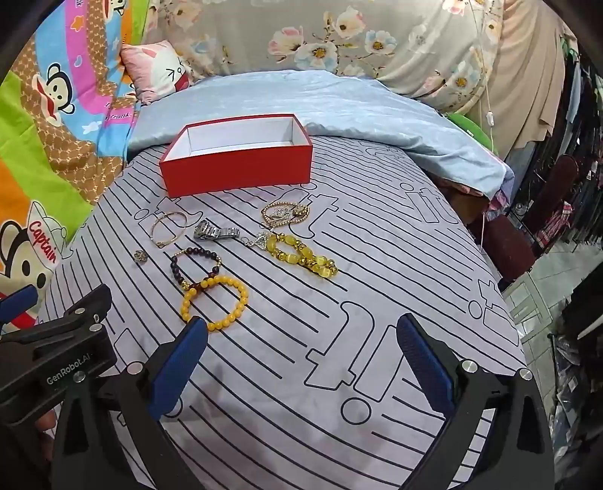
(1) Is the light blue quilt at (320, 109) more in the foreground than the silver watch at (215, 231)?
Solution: No
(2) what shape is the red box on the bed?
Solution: It's a rectangular box with an open top.
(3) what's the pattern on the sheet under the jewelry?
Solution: dark parallel lines with outlined shapes
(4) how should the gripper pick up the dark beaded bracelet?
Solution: Pinch it gently by a few beads and lift slowly so the string doesn't get overstretched.
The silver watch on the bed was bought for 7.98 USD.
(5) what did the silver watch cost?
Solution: The silver watch cost 7.98 USD.
